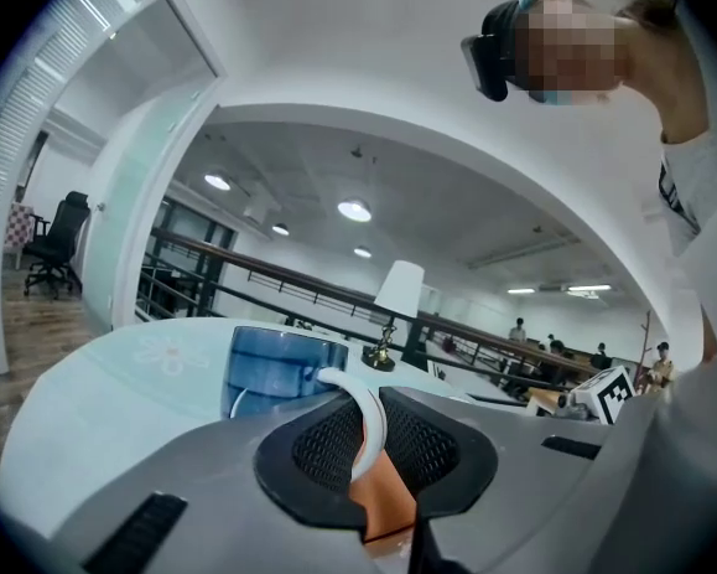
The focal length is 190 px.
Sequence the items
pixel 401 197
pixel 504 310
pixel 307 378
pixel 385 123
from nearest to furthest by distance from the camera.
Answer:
pixel 307 378
pixel 385 123
pixel 401 197
pixel 504 310

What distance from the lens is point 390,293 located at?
604 mm

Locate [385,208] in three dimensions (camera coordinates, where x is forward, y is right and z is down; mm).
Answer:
(4295, 639, -1873)

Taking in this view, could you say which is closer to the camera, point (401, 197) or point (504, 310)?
point (401, 197)

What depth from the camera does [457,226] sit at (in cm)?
391.8

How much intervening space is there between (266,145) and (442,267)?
18.396 ft

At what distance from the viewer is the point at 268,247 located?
19.417 feet

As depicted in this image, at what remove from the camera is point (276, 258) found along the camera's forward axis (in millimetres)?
5915

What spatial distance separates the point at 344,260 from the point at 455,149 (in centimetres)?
503.1

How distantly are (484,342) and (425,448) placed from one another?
3.784 ft

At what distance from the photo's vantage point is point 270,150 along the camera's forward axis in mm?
3163

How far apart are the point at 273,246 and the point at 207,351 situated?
631.6 centimetres

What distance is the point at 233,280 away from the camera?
539.5cm

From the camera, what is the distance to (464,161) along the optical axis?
1086 millimetres

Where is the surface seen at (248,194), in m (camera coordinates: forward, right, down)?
(3.672, -2.466, -2.094)

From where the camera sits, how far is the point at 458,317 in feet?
19.070

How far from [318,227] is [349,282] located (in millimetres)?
1999

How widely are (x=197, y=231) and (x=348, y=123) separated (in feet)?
16.614

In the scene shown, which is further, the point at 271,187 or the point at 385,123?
the point at 271,187

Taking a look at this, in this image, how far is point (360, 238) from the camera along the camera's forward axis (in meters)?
5.735

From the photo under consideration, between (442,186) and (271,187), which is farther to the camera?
(271,187)

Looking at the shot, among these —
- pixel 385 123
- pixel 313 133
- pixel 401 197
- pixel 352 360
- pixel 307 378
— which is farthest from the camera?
pixel 401 197

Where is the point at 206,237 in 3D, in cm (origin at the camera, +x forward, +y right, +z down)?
(434.1, -419.6, -140.2)
